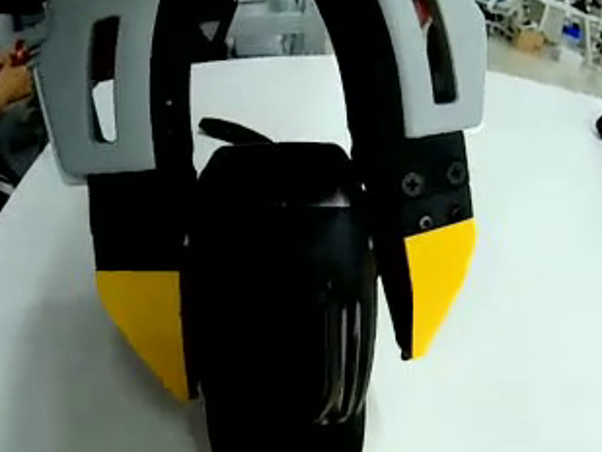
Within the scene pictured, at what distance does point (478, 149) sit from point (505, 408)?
0.216 m

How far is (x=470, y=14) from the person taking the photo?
80 millimetres

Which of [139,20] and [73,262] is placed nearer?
[139,20]

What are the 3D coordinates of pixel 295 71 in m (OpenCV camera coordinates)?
(-0.006, -0.178, 0.450)

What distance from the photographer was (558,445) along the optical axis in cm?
12.2

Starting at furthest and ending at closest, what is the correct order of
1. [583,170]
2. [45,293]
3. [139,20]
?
1. [583,170]
2. [45,293]
3. [139,20]

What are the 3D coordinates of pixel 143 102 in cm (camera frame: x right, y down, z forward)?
(-3.2, -2.7, 7.9)

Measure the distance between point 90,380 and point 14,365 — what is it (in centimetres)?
4.7

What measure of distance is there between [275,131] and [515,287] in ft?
0.718

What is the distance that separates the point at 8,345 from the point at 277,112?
0.925 ft

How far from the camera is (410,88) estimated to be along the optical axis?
0.287 feet

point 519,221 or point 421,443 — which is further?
point 519,221

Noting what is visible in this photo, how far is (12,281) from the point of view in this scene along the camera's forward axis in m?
0.197

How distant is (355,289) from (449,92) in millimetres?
52

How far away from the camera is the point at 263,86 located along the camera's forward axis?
1.346 feet

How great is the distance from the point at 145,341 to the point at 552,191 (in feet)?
0.912

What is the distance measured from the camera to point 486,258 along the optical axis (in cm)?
20.5

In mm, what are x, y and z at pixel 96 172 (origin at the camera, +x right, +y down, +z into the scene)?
(-45, -13, 83)

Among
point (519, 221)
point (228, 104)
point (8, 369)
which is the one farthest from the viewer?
point (228, 104)

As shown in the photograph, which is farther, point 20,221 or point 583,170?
point 583,170

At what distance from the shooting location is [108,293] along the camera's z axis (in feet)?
0.306

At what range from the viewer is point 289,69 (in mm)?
454

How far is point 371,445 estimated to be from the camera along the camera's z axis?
0.132 meters
